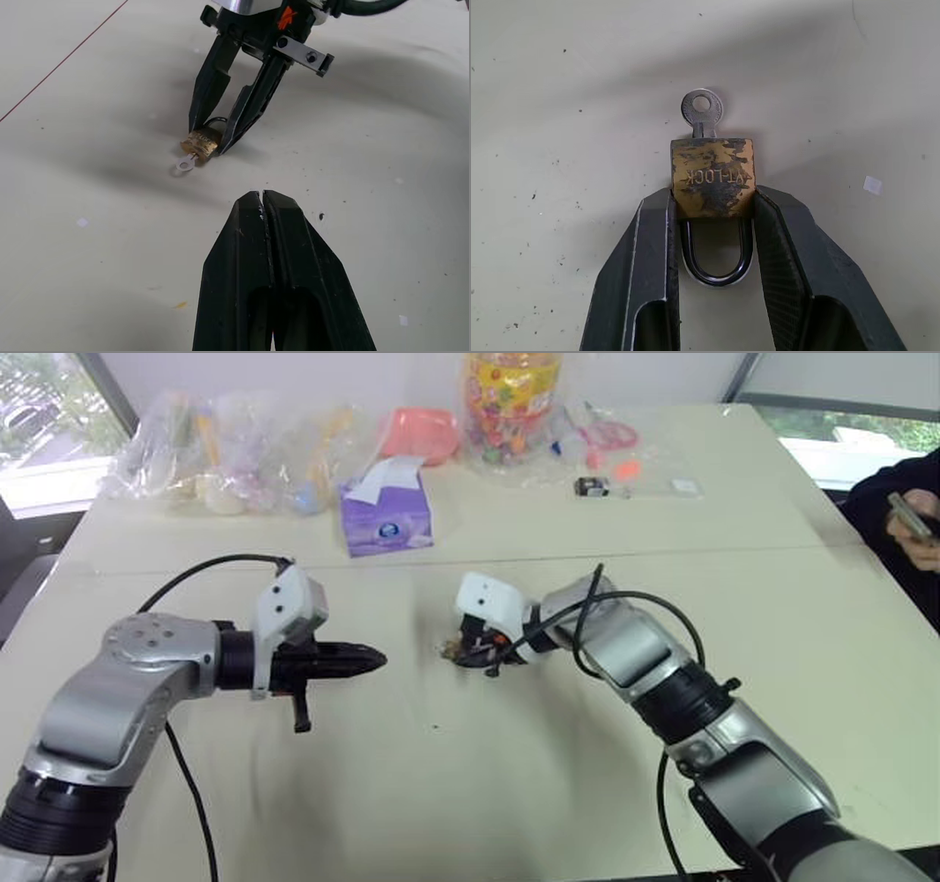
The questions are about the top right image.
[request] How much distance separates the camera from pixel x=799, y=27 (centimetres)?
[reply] 11.6 cm
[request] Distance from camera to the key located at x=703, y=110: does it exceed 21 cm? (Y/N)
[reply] N
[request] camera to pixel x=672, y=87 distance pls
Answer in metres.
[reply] 0.109 m
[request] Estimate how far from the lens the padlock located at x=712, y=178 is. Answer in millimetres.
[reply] 93 mm
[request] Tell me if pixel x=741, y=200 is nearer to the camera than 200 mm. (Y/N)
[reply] Y
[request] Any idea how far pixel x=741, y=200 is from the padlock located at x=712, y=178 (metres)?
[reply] 0.010 m
